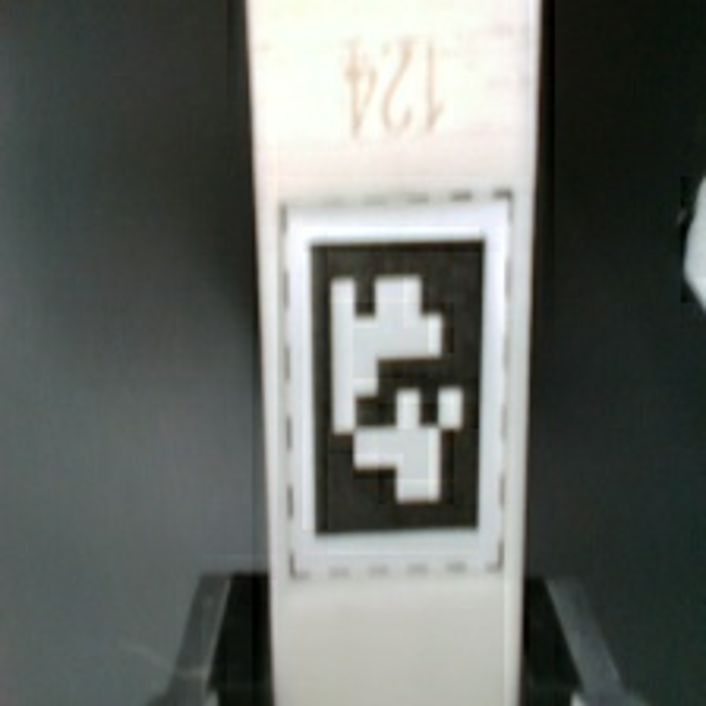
Q1. In three-dimensional space, how far apart are the point at column 29, row 417 and the point at column 660, row 58? No need to be exact. Reply in plain English.
A1. 13 centimetres

Q2. In three-dimensional space, how far apart are the point at column 644, row 108 and the point at column 67, row 282? No need to be exact. Reply in plain English.
A2. 12 centimetres

Q3. In three-dimensional space, how far apart are the point at column 568, row 92 and the point at column 61, row 143? No need to be exact. Reply in plain English.
A3. 10 centimetres

Q4. How far is the point at column 61, row 143 from me, looking through this camera? No need to be exact. Reply in plain English.
A4. The camera is 10 centimetres from the point at column 61, row 143.

Q5. What distance is the point at column 67, row 282 from the camera at? No need to be exact. Reply in plain English.
A5. The camera is 10 centimetres from the point at column 67, row 282.

Q6. Estimate the distance from the camera to the point at column 644, row 108. No need to be exact. Reply in plain English.
A6. Maybe 10 centimetres.

Q7. the point at column 29, row 417 further than 20 centimetres from cam
Answer yes or no.
A7. no

